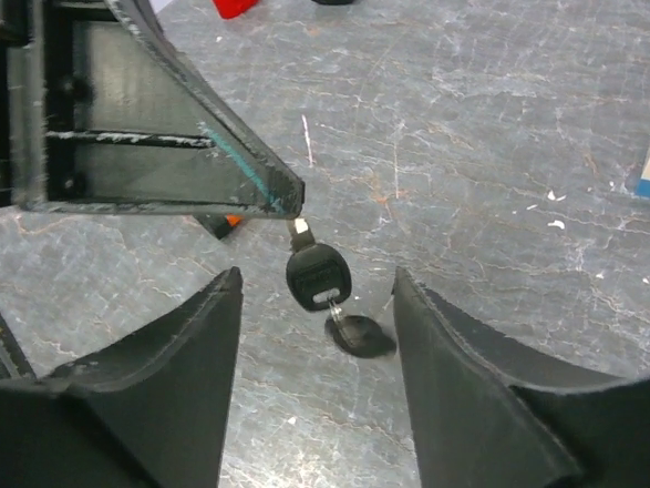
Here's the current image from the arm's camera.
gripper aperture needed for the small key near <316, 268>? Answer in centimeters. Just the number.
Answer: 2.0
